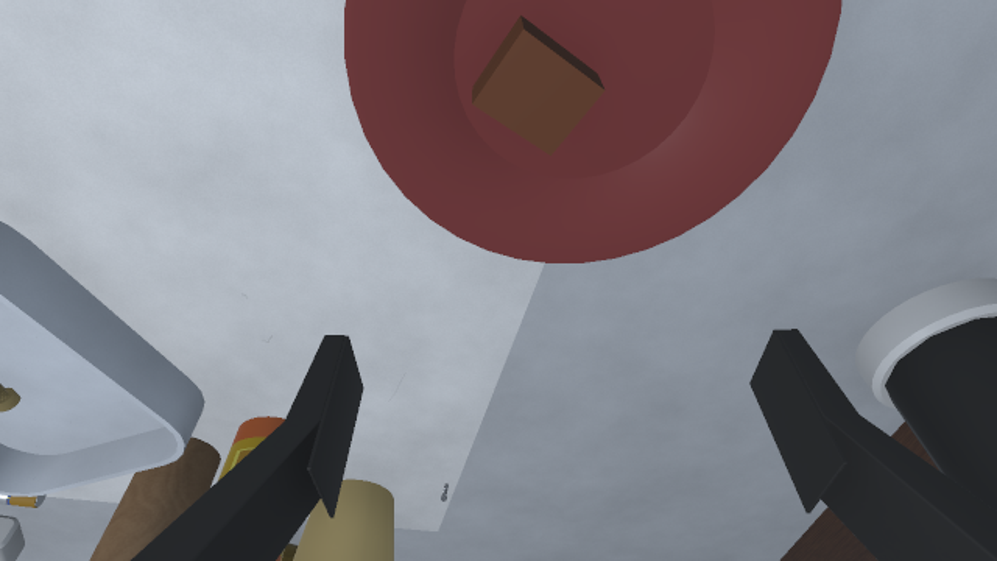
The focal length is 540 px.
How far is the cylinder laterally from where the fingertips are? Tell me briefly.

Maybe 8.3 inches left.

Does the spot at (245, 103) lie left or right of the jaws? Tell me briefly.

My answer: left.

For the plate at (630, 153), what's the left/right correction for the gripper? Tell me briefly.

Close to 1.7 inches right.

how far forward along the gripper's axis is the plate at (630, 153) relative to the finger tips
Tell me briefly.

About 5.2 inches.

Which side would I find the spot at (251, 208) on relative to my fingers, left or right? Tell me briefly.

left

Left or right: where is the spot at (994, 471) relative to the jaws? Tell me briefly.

It's right for the spot at (994, 471).

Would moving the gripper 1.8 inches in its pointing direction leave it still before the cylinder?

yes

